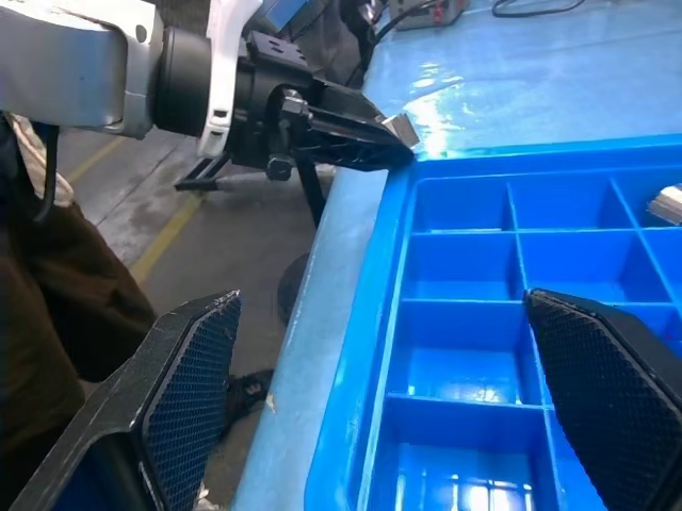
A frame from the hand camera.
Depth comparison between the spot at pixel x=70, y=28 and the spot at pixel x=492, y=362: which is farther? the spot at pixel x=492, y=362
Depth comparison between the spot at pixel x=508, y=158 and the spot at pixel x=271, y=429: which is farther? the spot at pixel x=508, y=158
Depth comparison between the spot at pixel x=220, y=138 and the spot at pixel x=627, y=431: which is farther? the spot at pixel x=220, y=138
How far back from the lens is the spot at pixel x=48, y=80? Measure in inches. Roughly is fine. 7 in
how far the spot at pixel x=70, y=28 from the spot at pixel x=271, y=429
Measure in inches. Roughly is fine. 7 in
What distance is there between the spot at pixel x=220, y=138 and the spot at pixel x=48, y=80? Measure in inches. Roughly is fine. 3 in
